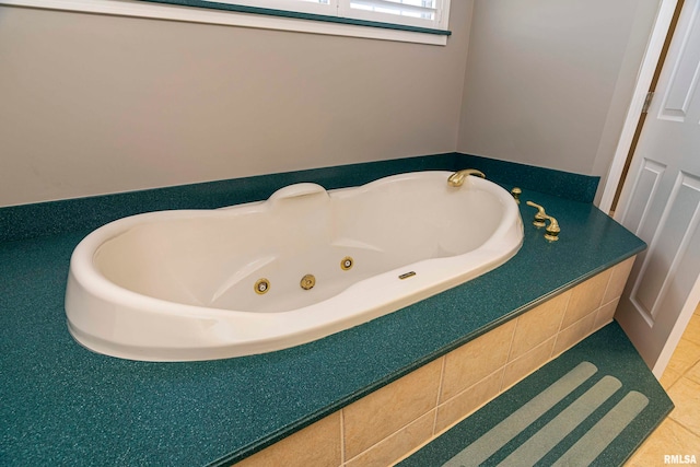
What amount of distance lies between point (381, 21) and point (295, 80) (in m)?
0.52

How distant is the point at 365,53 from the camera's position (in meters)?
1.56

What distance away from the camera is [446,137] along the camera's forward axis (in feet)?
6.77

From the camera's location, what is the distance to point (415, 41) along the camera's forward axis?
5.51 feet

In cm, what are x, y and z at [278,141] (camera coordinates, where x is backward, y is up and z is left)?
(-149, 42, 33)

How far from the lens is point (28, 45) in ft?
3.29

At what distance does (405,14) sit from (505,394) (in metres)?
1.71

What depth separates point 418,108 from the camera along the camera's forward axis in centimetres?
186

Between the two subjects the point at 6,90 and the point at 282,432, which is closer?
the point at 282,432

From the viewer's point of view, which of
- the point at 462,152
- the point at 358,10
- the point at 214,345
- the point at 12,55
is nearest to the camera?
the point at 214,345

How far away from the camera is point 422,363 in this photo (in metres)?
0.68

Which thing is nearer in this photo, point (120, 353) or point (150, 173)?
point (120, 353)

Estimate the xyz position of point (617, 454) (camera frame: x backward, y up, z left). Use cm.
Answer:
(-85, -57, -69)

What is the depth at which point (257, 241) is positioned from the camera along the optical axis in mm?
1350

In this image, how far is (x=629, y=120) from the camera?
1416 millimetres

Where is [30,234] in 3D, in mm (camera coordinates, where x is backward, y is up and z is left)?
(-1170, -4, 1150)

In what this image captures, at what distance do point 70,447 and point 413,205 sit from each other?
1474mm

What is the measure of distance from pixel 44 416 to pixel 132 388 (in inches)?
5.1

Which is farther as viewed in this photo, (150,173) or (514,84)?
(514,84)

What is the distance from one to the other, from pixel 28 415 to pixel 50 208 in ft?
2.99

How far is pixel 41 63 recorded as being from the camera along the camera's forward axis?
3.38 ft

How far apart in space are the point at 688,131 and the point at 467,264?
0.97 m

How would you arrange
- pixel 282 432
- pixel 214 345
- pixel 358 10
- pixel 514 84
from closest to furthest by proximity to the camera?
1. pixel 282 432
2. pixel 214 345
3. pixel 358 10
4. pixel 514 84
